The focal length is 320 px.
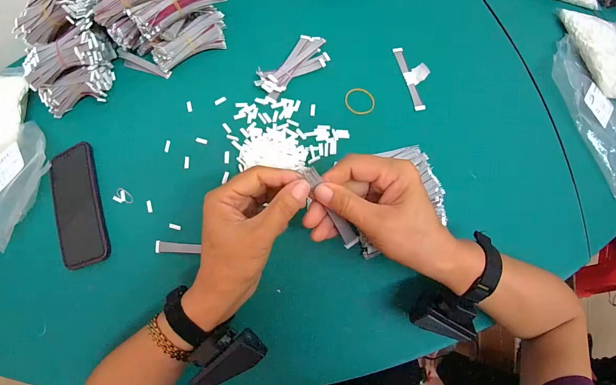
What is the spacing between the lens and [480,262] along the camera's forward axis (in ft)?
0.78

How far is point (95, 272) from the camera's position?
1.017 feet

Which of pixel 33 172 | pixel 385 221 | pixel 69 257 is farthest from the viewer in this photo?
pixel 69 257

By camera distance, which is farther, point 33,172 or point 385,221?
point 33,172

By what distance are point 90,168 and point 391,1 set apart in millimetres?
471

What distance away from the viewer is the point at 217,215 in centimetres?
23.9

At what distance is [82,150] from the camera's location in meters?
0.34

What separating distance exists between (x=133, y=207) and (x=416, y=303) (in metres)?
0.32

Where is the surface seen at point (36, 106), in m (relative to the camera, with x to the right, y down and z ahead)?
(-0.442, -0.135, 0.370)

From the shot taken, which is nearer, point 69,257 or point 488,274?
point 488,274

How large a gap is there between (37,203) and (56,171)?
0.06m

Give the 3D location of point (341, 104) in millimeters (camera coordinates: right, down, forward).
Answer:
(40, -101, 360)

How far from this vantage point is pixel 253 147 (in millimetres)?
343

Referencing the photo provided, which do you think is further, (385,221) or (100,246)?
(100,246)

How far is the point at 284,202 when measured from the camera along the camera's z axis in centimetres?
23.4

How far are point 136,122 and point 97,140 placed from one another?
0.211 ft

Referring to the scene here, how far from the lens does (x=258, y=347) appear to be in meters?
0.23

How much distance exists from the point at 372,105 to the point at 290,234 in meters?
0.18

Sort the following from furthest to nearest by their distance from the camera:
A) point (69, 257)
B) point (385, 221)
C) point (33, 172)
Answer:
point (69, 257)
point (33, 172)
point (385, 221)

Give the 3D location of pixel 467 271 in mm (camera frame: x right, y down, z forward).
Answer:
(133, 66, 236)

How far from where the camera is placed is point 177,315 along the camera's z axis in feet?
0.78

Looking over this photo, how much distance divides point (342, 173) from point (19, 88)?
0.49m

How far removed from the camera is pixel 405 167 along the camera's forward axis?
231 mm
